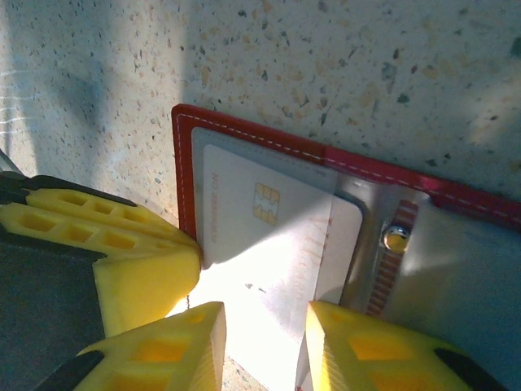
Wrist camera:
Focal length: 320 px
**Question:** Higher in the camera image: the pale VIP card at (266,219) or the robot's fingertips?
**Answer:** the pale VIP card at (266,219)

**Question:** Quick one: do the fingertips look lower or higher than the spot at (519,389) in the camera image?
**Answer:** higher

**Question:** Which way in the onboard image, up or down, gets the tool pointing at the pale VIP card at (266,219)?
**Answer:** up

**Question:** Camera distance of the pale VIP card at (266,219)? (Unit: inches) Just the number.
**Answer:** 3.7

